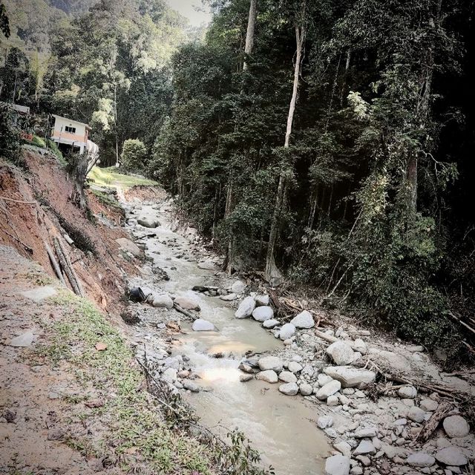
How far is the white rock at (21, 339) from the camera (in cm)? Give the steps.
Edge pixels: (10, 345), (33, 334)
Physical span ≈ 33.4 cm
Span in the image = √((33 − 10)² + (345 − 334)²) = 25 px
Focal length ≈ 310 px
Depth = focal length × physical span ÷ span in the image = 310 × 33.4 ÷ 25 = 414.2 cm
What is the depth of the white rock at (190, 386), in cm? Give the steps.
Edge pixels: (182, 382), (200, 389)
Physical span ≈ 38.7 cm
Span in the image = √((200 − 182)² + (389 − 382)²) = 19 px
Depth = focal length × physical span ÷ span in the image = 310 × 38.7 ÷ 19 = 631.4 cm
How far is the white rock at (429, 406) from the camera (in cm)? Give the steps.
Edge pixels: (420, 405), (438, 405)
Physical span ≈ 35.9 cm
Span in the image = 438 − 420 = 18 px
Depth = focal length × physical span ÷ span in the image = 310 × 35.9 ÷ 18 = 618.3 cm
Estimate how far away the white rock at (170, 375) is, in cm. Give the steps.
Edge pixels: (161, 375), (177, 375)
Physical span ≈ 31.3 cm
Span in the image = 177 − 161 = 16 px
Depth = focal length × physical span ÷ span in the image = 310 × 31.3 ÷ 16 = 606.4 cm
